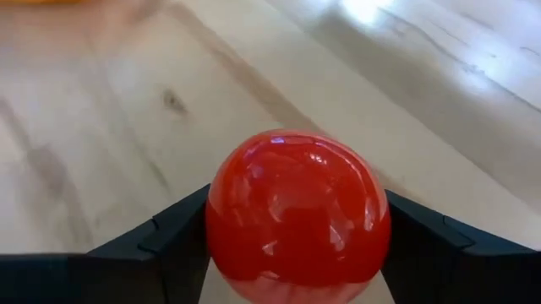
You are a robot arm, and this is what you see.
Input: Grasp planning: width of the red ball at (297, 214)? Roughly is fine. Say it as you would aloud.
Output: Five centimetres
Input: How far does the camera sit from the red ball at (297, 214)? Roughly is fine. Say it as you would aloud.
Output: Seven centimetres
